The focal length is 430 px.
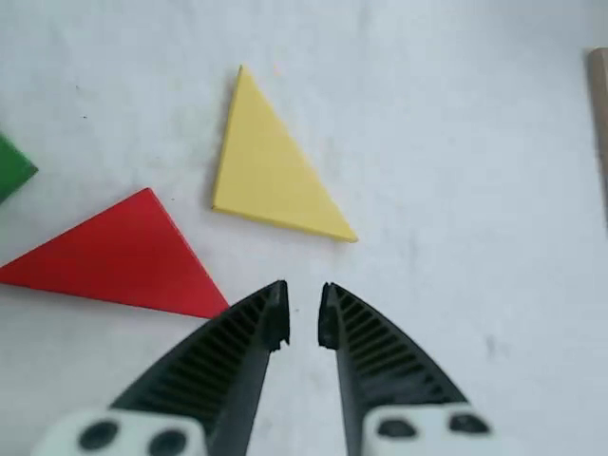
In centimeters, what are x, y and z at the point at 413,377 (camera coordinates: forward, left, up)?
(8.9, -2.4, -3.2)

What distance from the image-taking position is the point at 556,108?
0.27 m

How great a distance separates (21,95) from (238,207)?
9.7 centimetres

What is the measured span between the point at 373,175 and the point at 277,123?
57 millimetres

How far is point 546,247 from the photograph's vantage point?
252 millimetres

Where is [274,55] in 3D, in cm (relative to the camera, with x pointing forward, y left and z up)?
(20.8, 1.2, 8.0)

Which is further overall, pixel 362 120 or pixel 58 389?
pixel 362 120

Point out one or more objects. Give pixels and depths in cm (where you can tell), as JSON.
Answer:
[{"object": "red triangle", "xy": [123, 256], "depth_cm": 17.0}, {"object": "green square", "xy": [12, 166]}, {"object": "yellow triangle", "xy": [272, 170], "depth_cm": 19.2}]

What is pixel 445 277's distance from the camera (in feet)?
0.74

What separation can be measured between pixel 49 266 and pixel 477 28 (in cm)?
25.1

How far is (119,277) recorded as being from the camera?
169mm

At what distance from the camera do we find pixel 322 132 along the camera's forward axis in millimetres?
213

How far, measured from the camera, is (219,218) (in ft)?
0.63

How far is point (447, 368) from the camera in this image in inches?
8.75

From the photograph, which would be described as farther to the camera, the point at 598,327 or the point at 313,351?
the point at 598,327

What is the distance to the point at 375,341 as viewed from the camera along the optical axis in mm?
100

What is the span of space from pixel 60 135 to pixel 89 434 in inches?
5.46

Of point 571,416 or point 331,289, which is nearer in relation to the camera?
point 331,289
